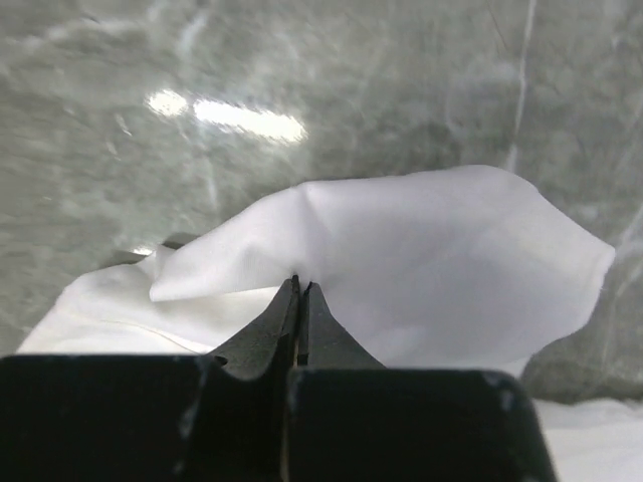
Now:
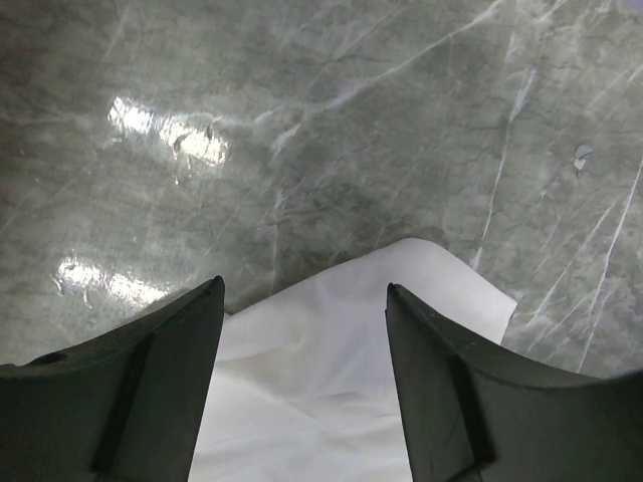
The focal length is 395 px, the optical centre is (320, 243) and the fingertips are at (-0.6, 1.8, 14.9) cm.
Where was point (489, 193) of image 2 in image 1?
[517, 57]
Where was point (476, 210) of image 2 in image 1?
[498, 89]
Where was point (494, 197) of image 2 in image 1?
[527, 62]
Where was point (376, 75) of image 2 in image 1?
out of view
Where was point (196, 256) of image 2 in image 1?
[119, 211]
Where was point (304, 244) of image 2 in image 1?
[249, 177]
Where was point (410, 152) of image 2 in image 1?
[375, 16]
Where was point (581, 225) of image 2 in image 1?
out of view
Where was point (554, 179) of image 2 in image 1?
[634, 11]
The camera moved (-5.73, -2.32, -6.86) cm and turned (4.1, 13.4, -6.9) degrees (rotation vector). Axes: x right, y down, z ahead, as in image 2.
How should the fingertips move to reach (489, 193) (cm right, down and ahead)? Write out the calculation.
Match in image 1: (517, 57)
Lens distortion: small
With the camera's turn undone = (517, 57) rotated by (-4.1, -13.4, 6.9) degrees = (425, 121)
Shift in y = 121 - 193 = -72 px
Pixels from centre = 121 - 243 = -122 px
Depth = (focal length * move down - pixels from centre * move ahead) / shift = (395 * (-2.32) - (-122) * (-6.86)) / (-72) = (-916.4 - 836.92) / (-72) = -1753.32 / (-72) = 24.4 cm
Right of the camera = (x - centre x) * depth / focal length = (489 - 320) * 24.4 / 395 = 10.4 cm
Down from the camera = (y - centre y) * depth / focal length = (193 - 243) * 24.4 / 395 = -3.1 cm
From the fingertips = (right, down, depth) - fingertips = (10.4, -3.1, 24.4) - (-0.6, 1.8, 14.9) = (11.0, -4.9, 9.5) cm
Would closing now pinch that exact spot? no
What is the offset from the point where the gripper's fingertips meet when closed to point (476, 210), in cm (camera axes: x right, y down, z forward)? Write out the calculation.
Match in image 1: (498, 89)
Lens distortion: small
With the camera's turn undone = (498, 89) rotated by (-4.1, -13.4, 6.9) degrees = (407, 146)
Shift in x = 407 - 476 = -69 px
Pixels from centre = 407 - 320 = 87 px
Depth = (focal length * move right - pixels from centre * move ahead) / shift = (395 * (-5.73) - 87 * (-6.86)) / (-69) = (-2263.35 - (-596.82)) / (-69) = -1666.53 / (-69) = 24.2 cm
Right of the camera = (x - centre x) * depth / focal length = (476 - 320) * 24.2 / 395 = 9.6 cm
Down from the camera = (y - centre y) * depth / focal length = (210 - 243) * 24.2 / 395 = -2.0 cm
From the fingertips = (right, down, depth) - fingertips = (9.6, -2.0, 24.2) - (-0.6, 1.8, 14.9) = (10.2, -3.8, 9.3) cm
Would closing now pinch that exact spot? no
